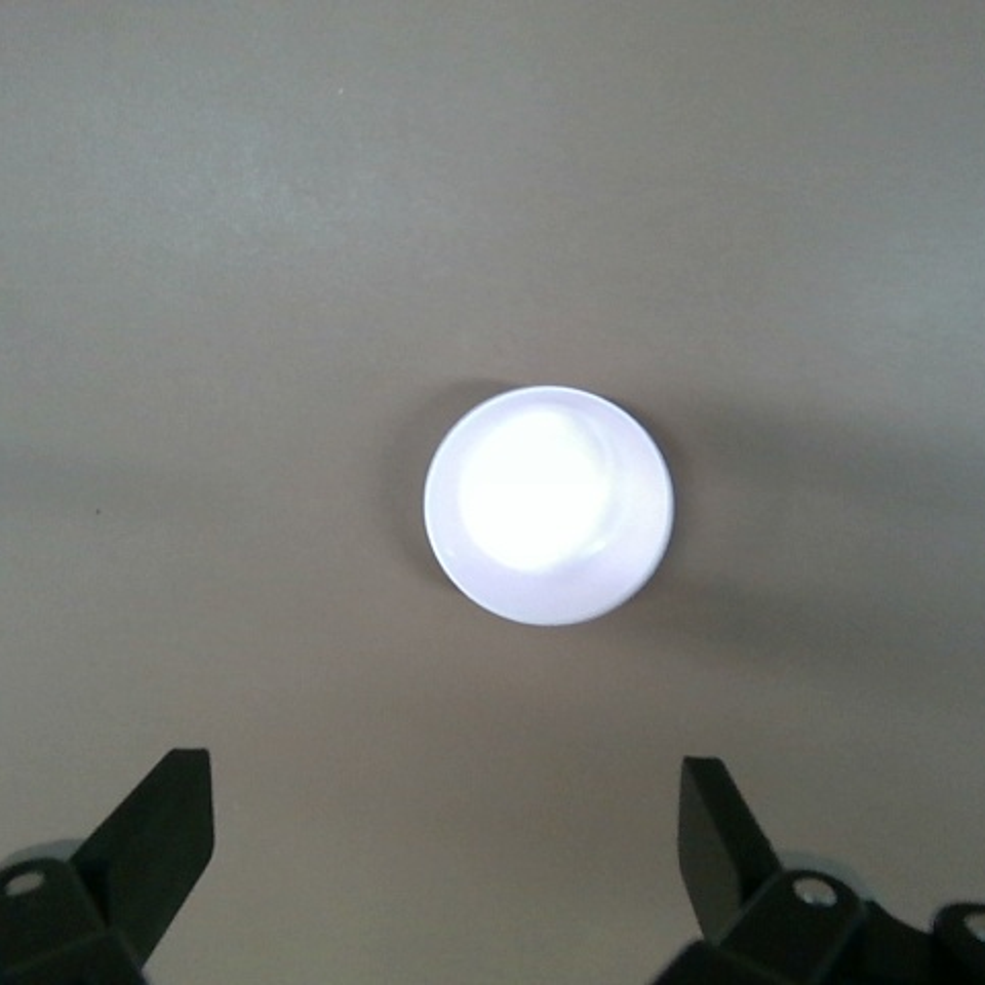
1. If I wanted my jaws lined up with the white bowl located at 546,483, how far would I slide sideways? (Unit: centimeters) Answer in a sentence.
Lining my fingers up with the white bowl located at 546,483 takes a sideways move of 3.7 centimeters right.
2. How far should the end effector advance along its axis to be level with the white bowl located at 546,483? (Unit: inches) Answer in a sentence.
In the gripper's forward direction, the gap from the tips to the white bowl located at 546,483 measures 10.5 inches.
